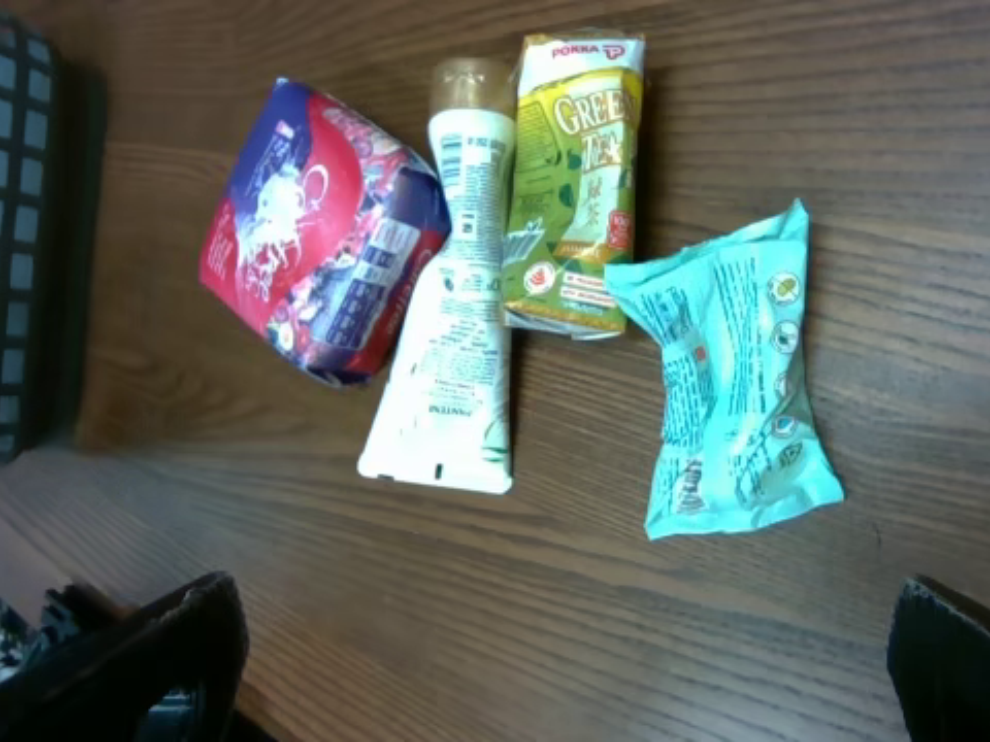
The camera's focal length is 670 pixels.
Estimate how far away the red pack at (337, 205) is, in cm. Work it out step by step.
Physical span ~ 12.6 cm
Edges: (269, 340), (377, 129)
Span in pixels = sqrt((377 - 269)**2 + (340 - 129)**2) = 237 px
Distance = focal length * physical span / span in pixels = 670 * 12.6 / 237 = 35.6 cm
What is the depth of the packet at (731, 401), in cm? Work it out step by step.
Physical span ~ 11.8 cm
Edges: (706, 244), (752, 529)
Span in pixels = sqrt((752 - 706)**2 + (529 - 244)**2) = 289 px
Distance = focal length * physical span / span in pixels = 670 * 11.8 / 289 = 27.4 cm
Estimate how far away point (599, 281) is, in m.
0.280
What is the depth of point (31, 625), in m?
0.583
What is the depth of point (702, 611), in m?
0.298
